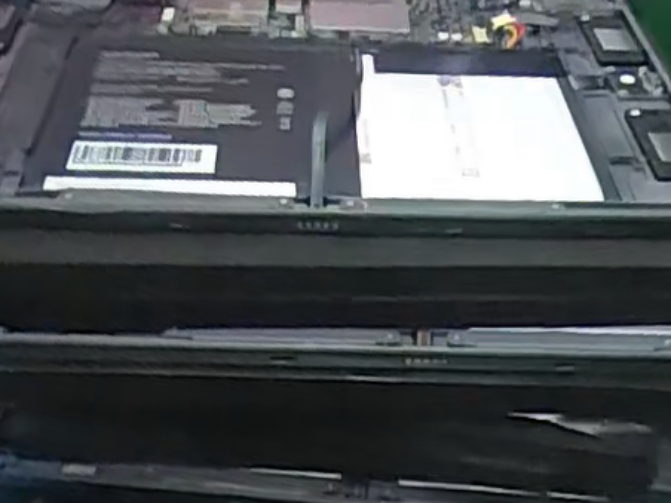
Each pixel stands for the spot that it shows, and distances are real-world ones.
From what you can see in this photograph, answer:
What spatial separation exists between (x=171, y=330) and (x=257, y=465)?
76 millimetres

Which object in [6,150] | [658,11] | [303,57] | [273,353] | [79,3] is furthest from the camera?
[658,11]

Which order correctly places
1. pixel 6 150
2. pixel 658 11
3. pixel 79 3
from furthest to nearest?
pixel 658 11, pixel 79 3, pixel 6 150

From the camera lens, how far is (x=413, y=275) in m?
0.253

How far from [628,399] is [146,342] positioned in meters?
0.138

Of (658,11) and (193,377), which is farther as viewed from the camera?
(658,11)

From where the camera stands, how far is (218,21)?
353 millimetres

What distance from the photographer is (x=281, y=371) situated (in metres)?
0.253

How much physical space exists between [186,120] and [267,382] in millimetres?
93

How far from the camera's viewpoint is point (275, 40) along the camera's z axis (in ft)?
1.120

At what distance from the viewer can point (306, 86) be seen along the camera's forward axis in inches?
12.16

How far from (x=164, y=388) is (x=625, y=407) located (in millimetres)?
133

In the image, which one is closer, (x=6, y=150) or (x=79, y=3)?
(x=6, y=150)

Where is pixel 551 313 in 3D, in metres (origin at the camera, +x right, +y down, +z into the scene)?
(0.062, 0.018, 0.259)

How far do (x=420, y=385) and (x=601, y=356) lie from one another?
5.2cm

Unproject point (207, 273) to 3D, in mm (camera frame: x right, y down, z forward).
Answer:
(-35, 6, 249)

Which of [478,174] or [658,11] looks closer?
[478,174]

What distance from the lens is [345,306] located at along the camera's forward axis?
0.254 m

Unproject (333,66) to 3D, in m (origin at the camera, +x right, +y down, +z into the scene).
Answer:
(-0.001, -0.067, 0.328)

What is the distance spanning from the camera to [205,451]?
29.9 cm

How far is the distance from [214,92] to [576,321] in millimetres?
140

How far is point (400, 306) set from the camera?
255 mm

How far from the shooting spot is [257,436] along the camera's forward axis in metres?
0.286
